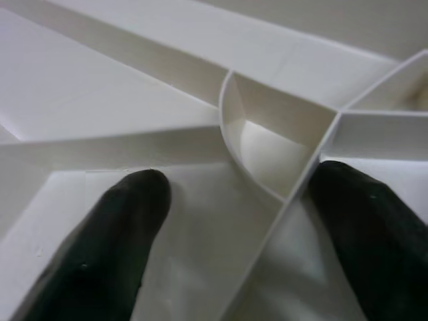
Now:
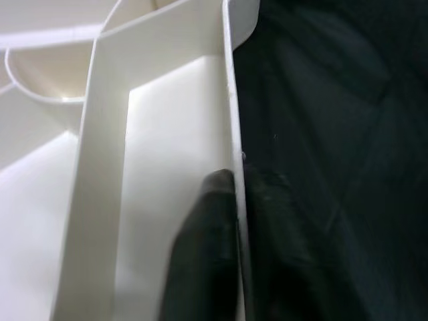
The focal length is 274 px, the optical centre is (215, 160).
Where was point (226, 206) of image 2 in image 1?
on the gripper
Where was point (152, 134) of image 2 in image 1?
out of view
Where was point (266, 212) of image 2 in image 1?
on the gripper
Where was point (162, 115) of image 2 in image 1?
out of view
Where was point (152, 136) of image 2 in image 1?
out of view
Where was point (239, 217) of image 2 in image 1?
on the gripper
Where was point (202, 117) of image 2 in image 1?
out of view
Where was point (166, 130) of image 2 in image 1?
out of view
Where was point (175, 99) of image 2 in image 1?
out of view
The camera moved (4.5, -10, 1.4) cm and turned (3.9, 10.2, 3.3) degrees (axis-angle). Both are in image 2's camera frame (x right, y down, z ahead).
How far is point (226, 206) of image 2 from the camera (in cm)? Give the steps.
Same point in image 1: it moves with the camera, so can't triangulate
Estimated depth ≈ 6.8 cm
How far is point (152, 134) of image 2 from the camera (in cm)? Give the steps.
Same point in image 1: out of view, so can't triangulate
Estimated depth ≈ 15.8 cm
